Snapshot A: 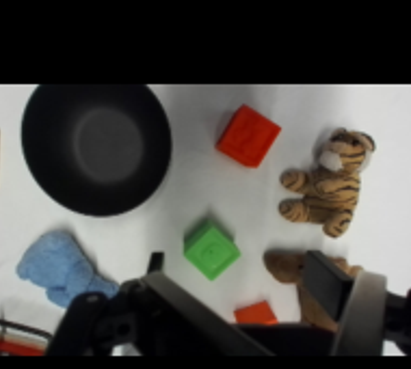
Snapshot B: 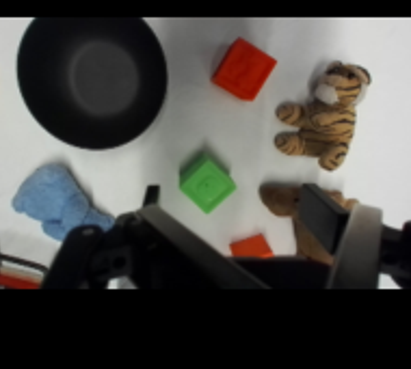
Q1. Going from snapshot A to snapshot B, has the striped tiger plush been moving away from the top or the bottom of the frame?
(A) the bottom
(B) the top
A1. A

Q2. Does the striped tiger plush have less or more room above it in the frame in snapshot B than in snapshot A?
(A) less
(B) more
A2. A

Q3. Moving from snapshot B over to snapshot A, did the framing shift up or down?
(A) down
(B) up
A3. B

